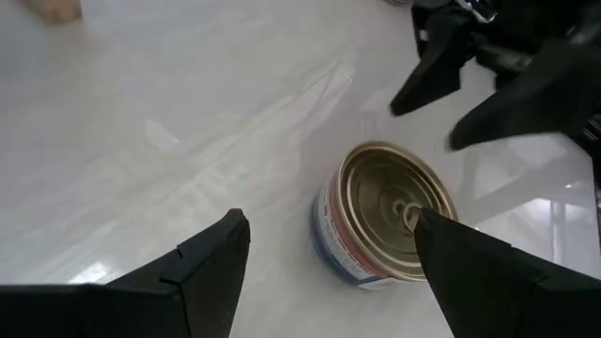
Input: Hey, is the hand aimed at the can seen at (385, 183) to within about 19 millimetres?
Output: no
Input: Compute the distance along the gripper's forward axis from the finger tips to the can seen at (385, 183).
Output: 71 millimetres
